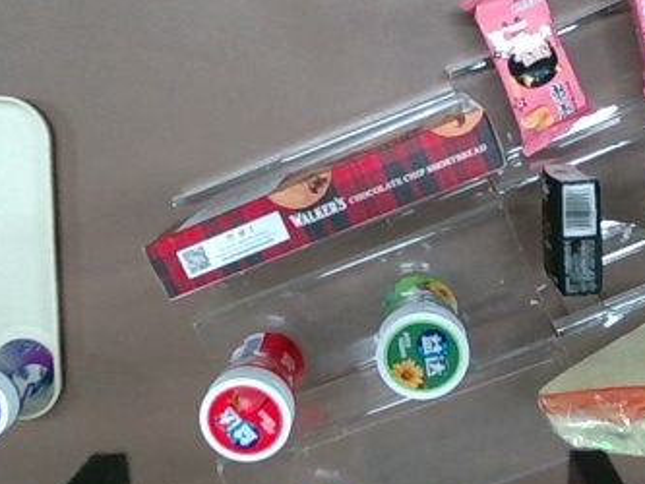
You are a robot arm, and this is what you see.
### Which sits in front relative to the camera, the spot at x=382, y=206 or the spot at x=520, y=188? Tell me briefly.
Going with the spot at x=382, y=206.

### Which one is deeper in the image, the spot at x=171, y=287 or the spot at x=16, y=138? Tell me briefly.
It's the spot at x=16, y=138.

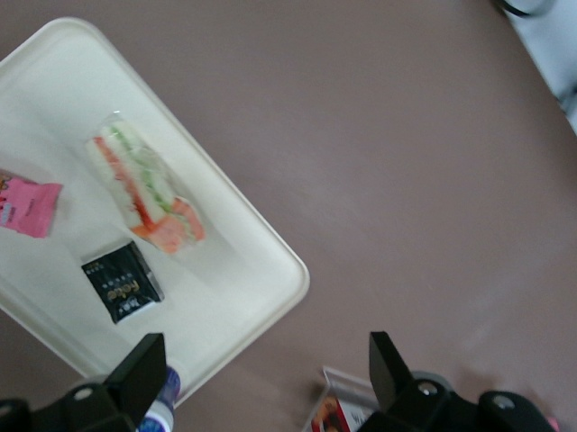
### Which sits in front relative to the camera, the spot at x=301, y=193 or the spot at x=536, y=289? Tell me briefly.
Going with the spot at x=301, y=193.

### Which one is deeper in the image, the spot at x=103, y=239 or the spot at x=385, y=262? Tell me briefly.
It's the spot at x=385, y=262.

